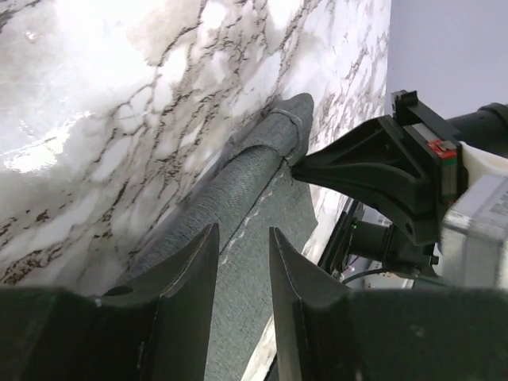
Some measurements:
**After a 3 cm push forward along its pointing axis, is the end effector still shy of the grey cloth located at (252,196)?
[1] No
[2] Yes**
2

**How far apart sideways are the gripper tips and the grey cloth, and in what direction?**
right 0.4 cm

